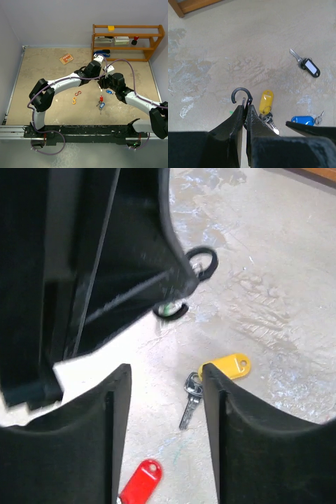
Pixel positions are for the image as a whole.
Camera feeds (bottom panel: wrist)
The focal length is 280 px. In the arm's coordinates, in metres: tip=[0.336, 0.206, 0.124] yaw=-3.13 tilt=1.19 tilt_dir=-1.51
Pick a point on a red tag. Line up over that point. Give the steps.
Red tag: at (139, 483)
Going straight down, the gripper lands at: (180, 391)
Offset right in the image: about -0.036 m
Offset up in the image: about -0.079 m
Image right, in the arm's axes = (cos(yaw), sin(yaw)) = (cos(-3.13), sin(-3.13)) = (-1.000, -0.012)
Image up, in the arm's axes = (-sin(yaw), cos(yaw)) = (0.012, -1.000)
Move = offset right * image right + offset up * image up = -0.036 * (-1.000, -0.012) + (-0.079) * (0.012, -1.000) = (0.035, 0.079) m
New position = tip + move = (0.336, 0.206) + (0.035, 0.079) = (0.371, 0.285) m
Length of the move = sqrt(0.035^2 + 0.079^2) = 0.086 m
Lined up before the move (within 0.02 m)? 0.086 >= 0.02, so no
